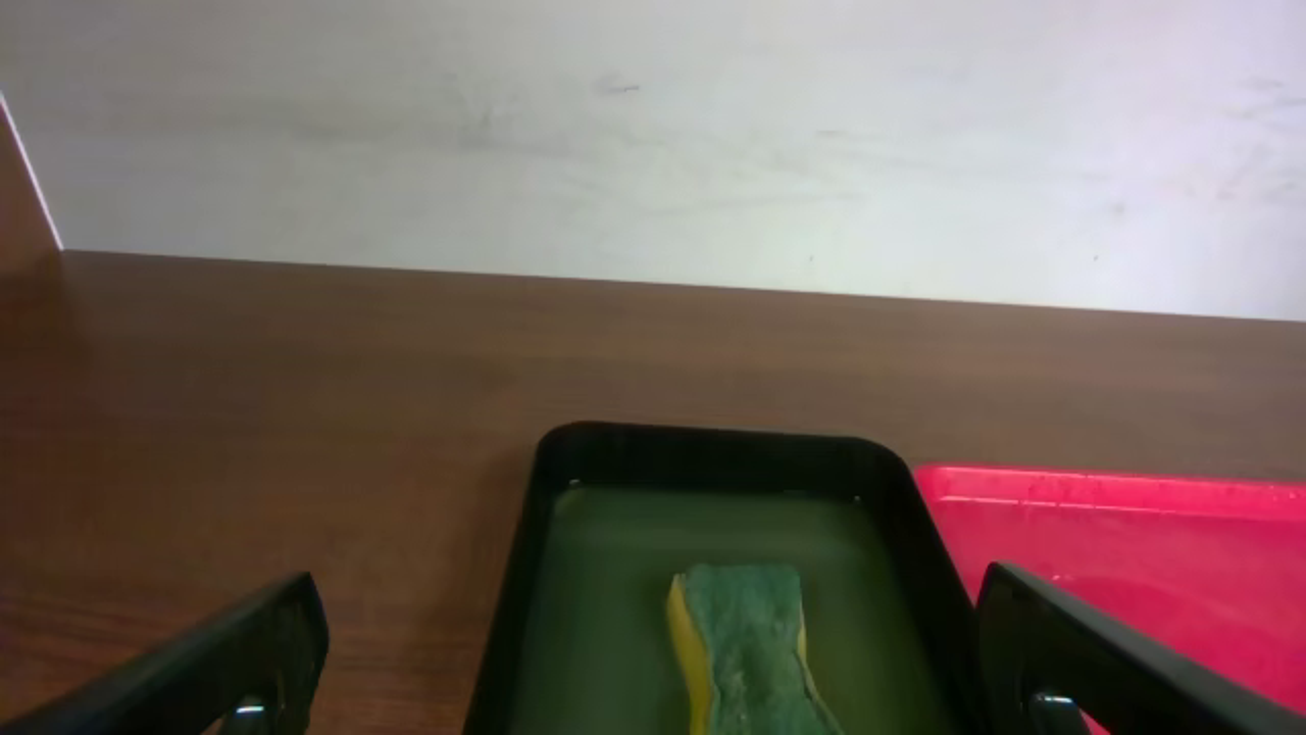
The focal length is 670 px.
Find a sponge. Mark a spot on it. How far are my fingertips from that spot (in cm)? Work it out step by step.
Where the fingertips would meet: pixel (648, 603), depth ≈ 9.5 cm
Sponge: pixel (731, 603), depth ≈ 26.7 cm
Ahead = object depth − fingertip depth = 26.7 − 9.5 = 17.2 cm
Right of the fingertips ≈ 3.2 cm
Down from the fingertips ≈ 6.1 cm
Distance = √(ahead² + right² + down²) = √(17.2² + 3.2² + 6.1²) = 18.5 cm
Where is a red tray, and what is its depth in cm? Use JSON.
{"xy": [1176, 550], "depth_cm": 35.0}
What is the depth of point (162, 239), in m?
0.608
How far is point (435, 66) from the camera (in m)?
0.530
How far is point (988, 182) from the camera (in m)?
0.574
